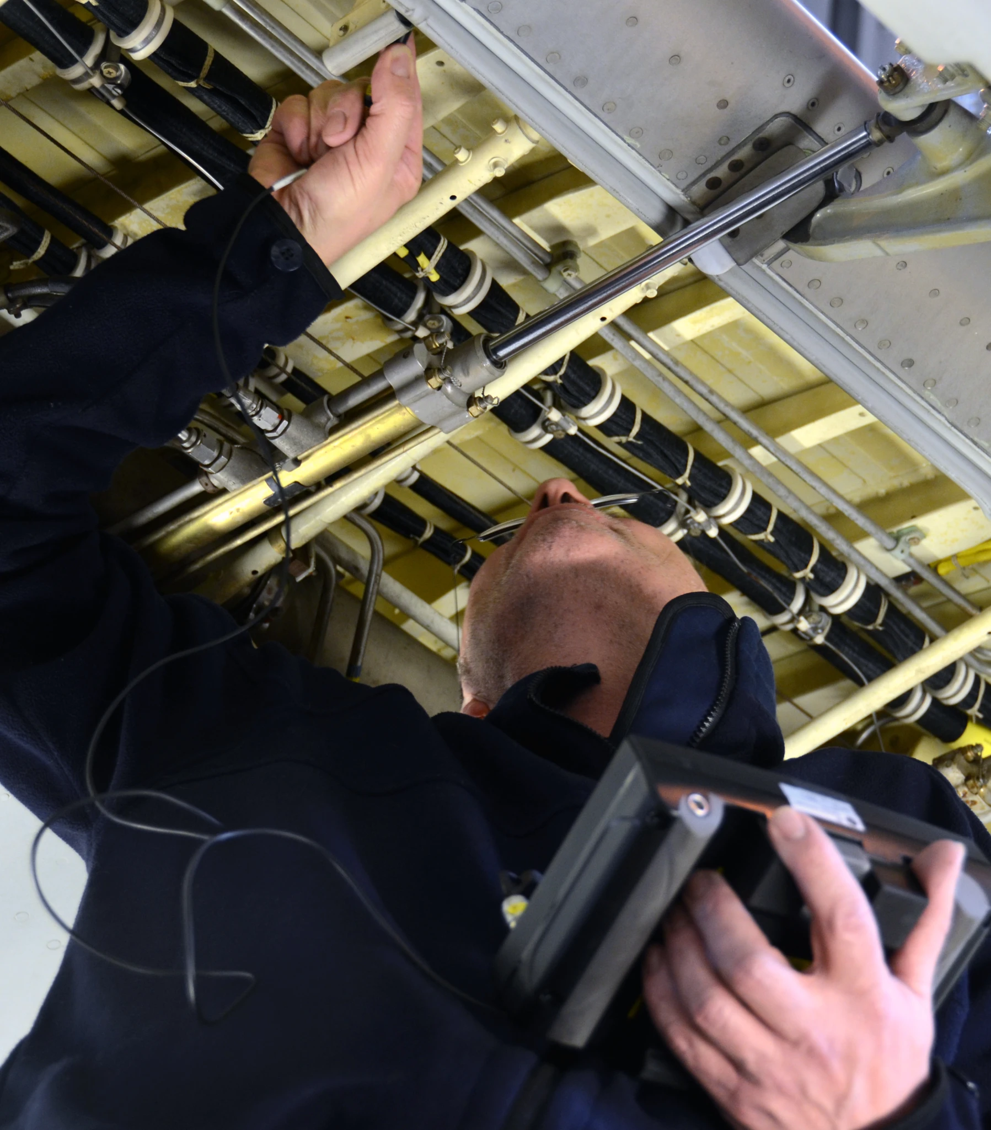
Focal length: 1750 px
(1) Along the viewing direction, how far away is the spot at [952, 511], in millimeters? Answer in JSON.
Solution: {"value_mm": 1672}
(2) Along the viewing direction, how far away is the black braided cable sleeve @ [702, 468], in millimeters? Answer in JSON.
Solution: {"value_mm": 1564}
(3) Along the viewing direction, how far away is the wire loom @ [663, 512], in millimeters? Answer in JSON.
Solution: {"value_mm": 1591}
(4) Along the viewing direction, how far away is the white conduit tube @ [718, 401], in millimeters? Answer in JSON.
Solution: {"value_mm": 1519}
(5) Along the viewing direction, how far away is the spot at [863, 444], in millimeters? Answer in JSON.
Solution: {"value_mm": 1673}
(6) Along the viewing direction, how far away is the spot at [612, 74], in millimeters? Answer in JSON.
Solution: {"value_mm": 1138}
